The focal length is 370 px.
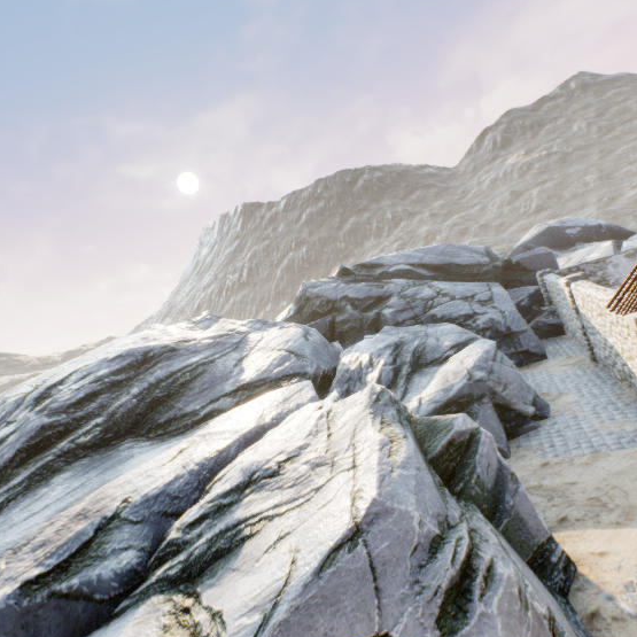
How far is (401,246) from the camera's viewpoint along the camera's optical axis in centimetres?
7448

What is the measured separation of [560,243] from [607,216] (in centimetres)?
2701

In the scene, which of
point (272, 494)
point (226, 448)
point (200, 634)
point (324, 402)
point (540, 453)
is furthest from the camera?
point (540, 453)

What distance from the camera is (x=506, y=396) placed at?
10340 millimetres

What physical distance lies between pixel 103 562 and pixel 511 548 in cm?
600

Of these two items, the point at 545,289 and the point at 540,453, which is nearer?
the point at 540,453

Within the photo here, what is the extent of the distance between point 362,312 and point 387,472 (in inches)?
621

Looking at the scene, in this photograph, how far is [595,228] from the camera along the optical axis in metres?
25.7

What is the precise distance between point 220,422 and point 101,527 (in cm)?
369

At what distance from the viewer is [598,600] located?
17.0 ft

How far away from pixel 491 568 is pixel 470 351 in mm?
9154

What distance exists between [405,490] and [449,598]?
100 centimetres

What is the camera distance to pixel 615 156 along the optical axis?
6596 cm

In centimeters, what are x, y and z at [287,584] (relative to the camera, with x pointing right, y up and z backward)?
(-31, -262, -359)

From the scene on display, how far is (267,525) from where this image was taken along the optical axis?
4822 millimetres

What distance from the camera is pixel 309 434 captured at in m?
6.18

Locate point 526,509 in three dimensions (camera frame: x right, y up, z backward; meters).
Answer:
(3.22, -2.97, -5.80)

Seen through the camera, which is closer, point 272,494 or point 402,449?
point 402,449

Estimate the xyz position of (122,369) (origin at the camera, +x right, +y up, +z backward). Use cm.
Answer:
(-705, -183, -1296)

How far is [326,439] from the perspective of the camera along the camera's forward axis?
5.91 m

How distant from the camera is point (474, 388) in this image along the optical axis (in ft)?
33.5

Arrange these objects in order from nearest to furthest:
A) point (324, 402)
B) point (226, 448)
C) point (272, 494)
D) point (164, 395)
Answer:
1. point (272, 494)
2. point (324, 402)
3. point (226, 448)
4. point (164, 395)

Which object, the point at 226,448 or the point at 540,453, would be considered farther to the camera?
the point at 540,453
